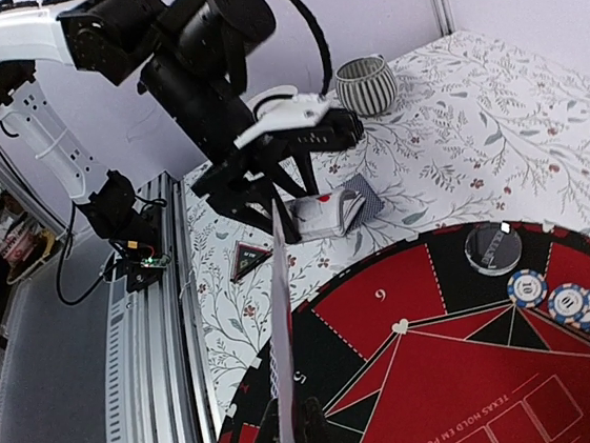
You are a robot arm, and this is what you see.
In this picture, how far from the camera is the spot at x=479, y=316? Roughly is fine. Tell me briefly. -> 29 centimetres.
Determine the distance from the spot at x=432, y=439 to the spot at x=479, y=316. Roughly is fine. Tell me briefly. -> About 12 centimetres apart.
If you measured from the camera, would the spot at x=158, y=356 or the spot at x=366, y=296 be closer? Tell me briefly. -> Looks like the spot at x=366, y=296.
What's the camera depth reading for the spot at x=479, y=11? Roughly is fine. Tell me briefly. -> Estimated at 59 centimetres.
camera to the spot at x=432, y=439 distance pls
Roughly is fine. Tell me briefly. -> Close to 24 centimetres.
